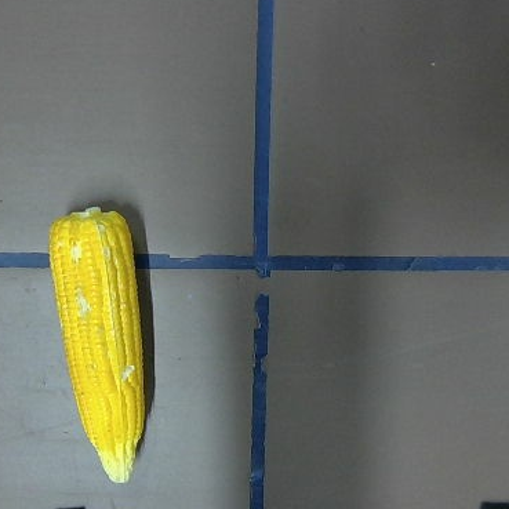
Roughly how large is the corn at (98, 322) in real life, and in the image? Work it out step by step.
Actual size ~ 18.2 cm
Edges: (85, 212), (119, 481)
Apparent size = sqrt((119 - 85)**2 + (481 - 212)**2) = 271 px
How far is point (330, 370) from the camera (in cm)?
45.2
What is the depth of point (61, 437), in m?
0.455
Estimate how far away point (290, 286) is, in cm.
43.9
